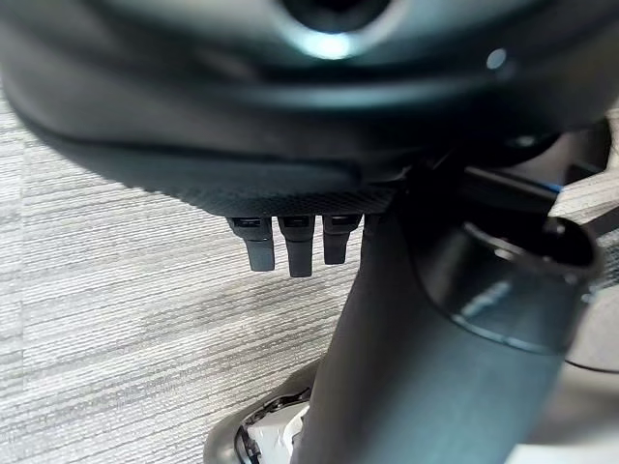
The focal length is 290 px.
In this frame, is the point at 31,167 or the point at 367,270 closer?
the point at 367,270

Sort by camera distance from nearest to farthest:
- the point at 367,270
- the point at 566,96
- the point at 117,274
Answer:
the point at 566,96 < the point at 367,270 < the point at 117,274

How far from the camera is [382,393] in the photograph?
0.229 feet

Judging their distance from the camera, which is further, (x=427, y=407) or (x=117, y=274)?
(x=117, y=274)

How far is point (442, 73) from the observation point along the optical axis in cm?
4.5

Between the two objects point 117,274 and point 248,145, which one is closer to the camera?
point 248,145

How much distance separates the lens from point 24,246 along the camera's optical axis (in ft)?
0.981

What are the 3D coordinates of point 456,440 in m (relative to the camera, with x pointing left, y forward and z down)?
(-0.029, 0.065, 0.044)

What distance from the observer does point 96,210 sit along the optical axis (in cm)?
31.9

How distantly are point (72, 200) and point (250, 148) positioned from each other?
372mm

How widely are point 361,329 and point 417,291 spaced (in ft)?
0.071

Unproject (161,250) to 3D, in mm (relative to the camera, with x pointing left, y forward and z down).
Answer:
(175, 316, 8)

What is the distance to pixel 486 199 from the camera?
0.061 m

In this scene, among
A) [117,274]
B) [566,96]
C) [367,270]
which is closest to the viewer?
[566,96]

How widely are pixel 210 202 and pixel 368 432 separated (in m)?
0.072

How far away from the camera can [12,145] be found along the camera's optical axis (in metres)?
0.324

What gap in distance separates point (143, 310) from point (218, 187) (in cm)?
29.1

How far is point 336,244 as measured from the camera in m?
0.158

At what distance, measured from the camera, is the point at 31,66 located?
0.043m

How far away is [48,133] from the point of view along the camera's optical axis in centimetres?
5.3

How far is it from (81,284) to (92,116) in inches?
12.91

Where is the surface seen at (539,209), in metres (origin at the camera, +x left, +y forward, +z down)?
(-0.045, 0.061, -0.007)
